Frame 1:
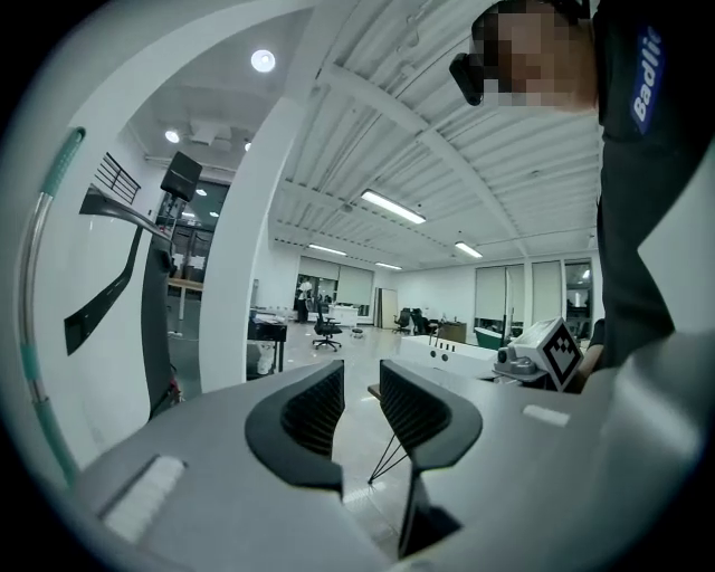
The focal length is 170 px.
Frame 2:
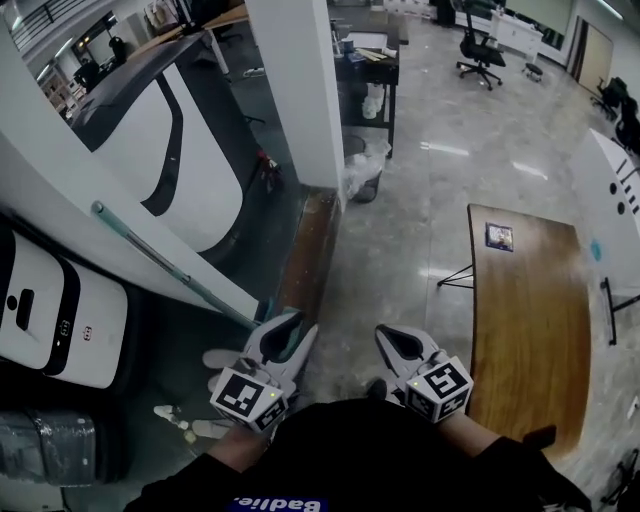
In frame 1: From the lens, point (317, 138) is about 1.59 metres away.
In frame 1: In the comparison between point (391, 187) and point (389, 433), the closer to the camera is point (389, 433).
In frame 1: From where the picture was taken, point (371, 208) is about 3.07 metres away.
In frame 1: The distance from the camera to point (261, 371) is 1.31 metres.
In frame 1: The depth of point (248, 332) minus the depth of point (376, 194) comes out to -0.87 metres.
